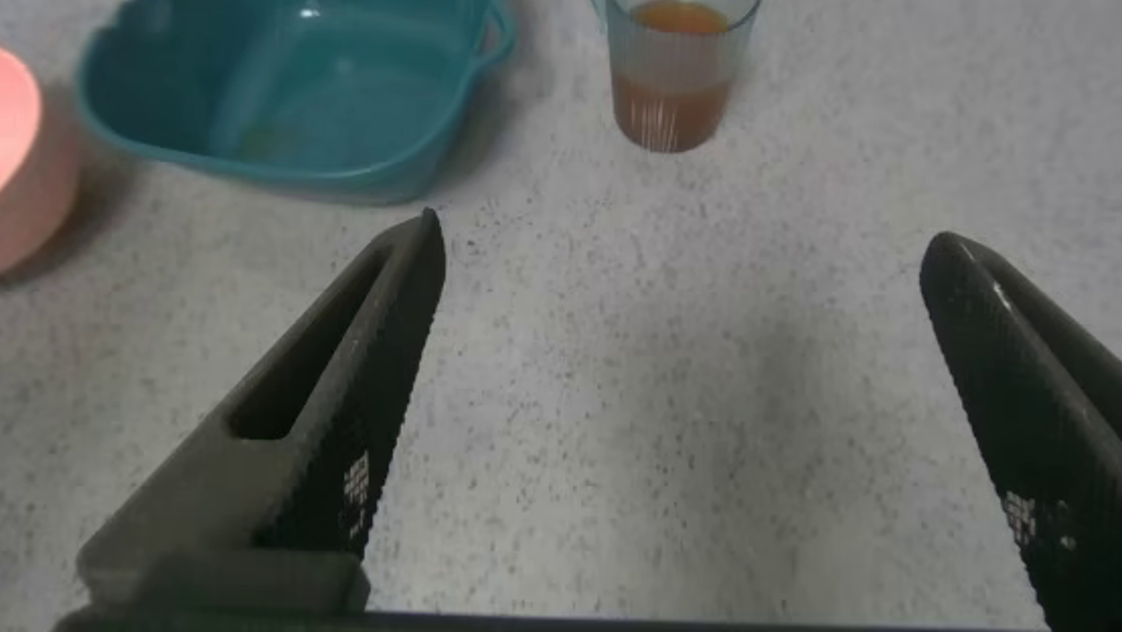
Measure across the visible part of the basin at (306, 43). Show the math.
Real size ≈ 22.4 cm
Edges: (84, 52), (509, 52)
Size in pixels = 509 − 84 = 425 px
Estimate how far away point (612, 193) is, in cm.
41.1
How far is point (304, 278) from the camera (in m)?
0.38
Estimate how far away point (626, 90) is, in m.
0.38
